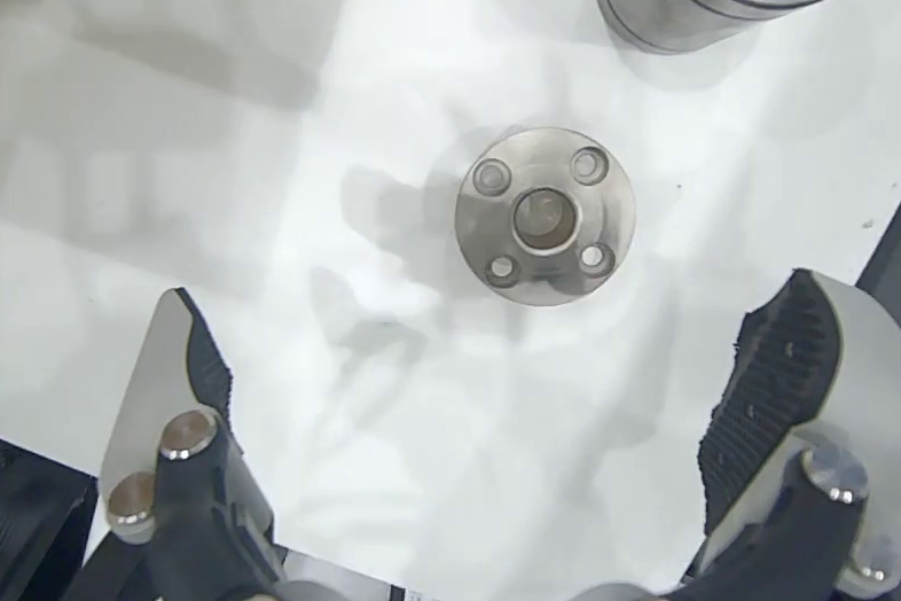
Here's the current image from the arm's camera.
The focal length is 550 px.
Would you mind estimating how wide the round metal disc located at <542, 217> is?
5.5 centimetres
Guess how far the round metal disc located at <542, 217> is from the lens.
16.6 centimetres
